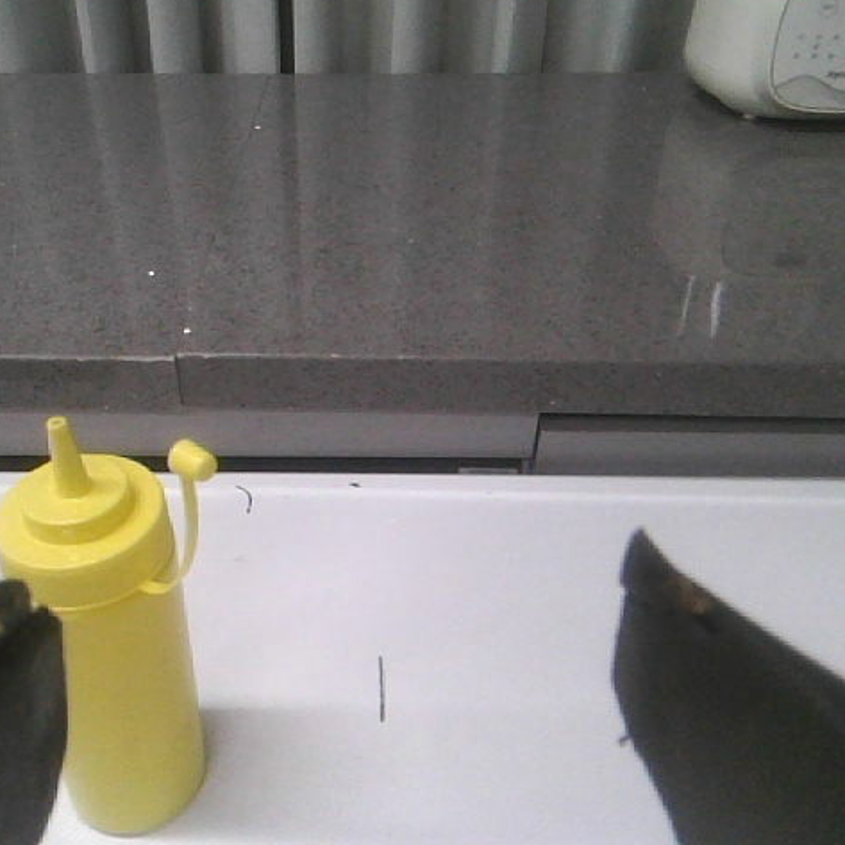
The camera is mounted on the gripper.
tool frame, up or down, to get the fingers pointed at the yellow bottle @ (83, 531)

Down.

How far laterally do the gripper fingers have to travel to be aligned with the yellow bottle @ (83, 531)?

Left by 8.1 centimeters.

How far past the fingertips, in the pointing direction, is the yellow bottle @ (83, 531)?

Approximately 16.1 centimeters.

